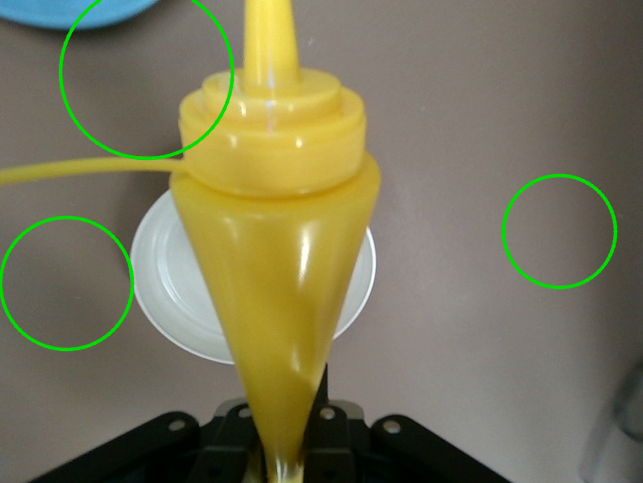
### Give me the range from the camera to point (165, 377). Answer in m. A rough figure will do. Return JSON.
{"result_m": 0.39}

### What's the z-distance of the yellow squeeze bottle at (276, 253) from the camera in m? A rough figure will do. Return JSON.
{"result_m": 0.15}

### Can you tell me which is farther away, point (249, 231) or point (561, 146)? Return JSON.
{"result": "point (561, 146)"}

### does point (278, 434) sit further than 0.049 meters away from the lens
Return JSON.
{"result": true}

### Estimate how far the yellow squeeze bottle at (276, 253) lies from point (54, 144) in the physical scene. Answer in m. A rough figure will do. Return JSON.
{"result_m": 0.22}

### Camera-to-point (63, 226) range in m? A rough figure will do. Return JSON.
{"result_m": 0.30}

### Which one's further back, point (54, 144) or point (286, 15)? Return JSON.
{"result": "point (54, 144)"}

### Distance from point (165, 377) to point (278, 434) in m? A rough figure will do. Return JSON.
{"result_m": 0.33}

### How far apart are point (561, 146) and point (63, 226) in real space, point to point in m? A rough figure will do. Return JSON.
{"result_m": 0.42}

